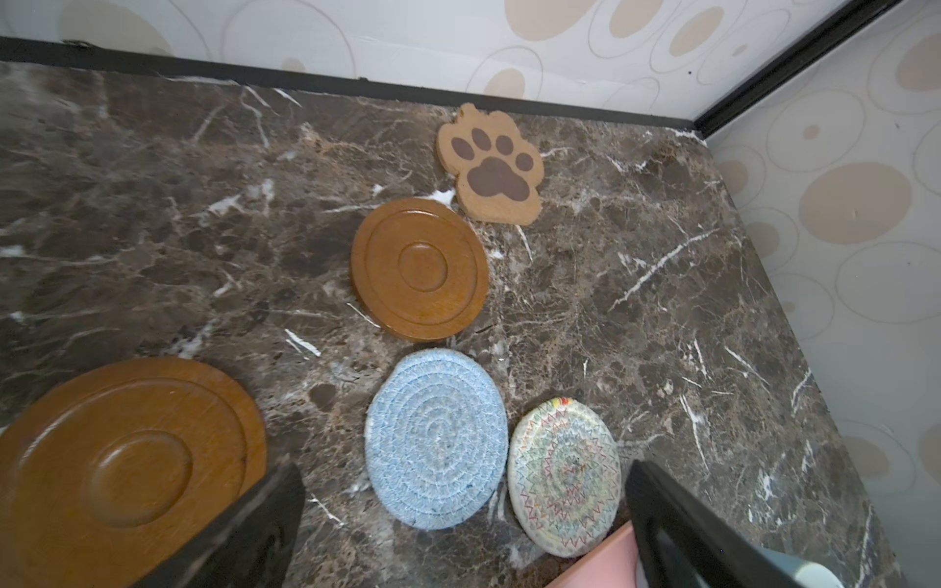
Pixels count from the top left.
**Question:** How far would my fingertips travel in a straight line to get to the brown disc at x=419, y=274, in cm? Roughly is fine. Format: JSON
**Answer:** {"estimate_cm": 18}

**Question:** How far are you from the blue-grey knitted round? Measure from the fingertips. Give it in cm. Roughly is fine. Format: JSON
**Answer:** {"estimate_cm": 14}

